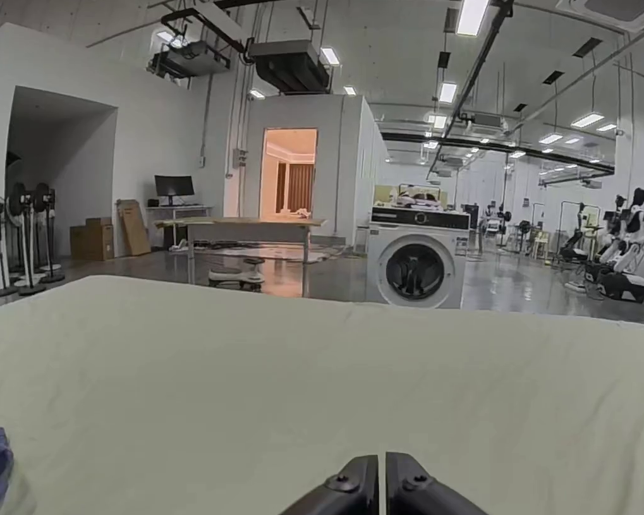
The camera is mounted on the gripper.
Question: Quick one: depth of point (x=109, y=133)?
a. 16.1 feet
b. 9.8 feet
Answer: a

Question: Please tell me the depth of point (x=400, y=83) as seen from the camera.
a. 55.3 feet
b. 28.9 feet
c. 15.1 feet
d. 7.9 feet
Answer: b

Question: I'm checking: point (x=240, y=181) further than 30 feet from the camera?
a. Yes
b. No
Answer: b

Question: Please report the distance between the lens and point (x=639, y=287).
a. 5.6 feet
b. 2.9 feet
c. 11.0 feet
d. 21.6 feet
Answer: c

Question: Can you tell how far point (x=239, y=42) is from the camera?
a. 10.5 feet
b. 18.8 feet
c. 3.3 feet
d. 5.8 feet
Answer: b

Question: What's the distance from my viewpoint to point (x=204, y=244)?
a. 21.5 feet
b. 96.1 feet
c. 45.4 feet
Answer: a

Question: Checking: how far is point (x=105, y=117) from my camera right now?
a. 16.1 feet
b. 5.9 feet
c. 9.7 feet
Answer: a

